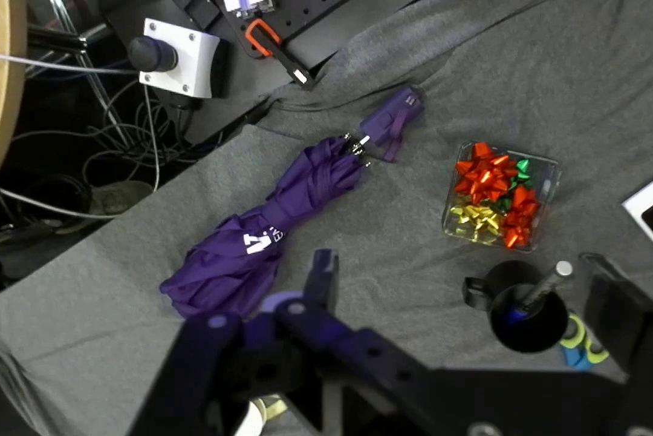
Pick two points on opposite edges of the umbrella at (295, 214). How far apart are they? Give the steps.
True size ~ 30.9 cm
Opposite edges: (182, 315), (358, 159)
Size in the image = sqrt((358 - 182)**2 + (315 - 159)**2) = 235 px
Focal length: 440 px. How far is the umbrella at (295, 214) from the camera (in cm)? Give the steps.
Distance = focal length * true size / size in the image = 440 * 30.9 / 235 = 57.9 cm
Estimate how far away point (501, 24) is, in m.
0.506
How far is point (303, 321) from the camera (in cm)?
10.7
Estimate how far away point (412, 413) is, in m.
0.077
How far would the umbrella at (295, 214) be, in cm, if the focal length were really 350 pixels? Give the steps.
Distance = focal length * true size / size in the image = 350 * 30.9 / 235 = 46.0 cm
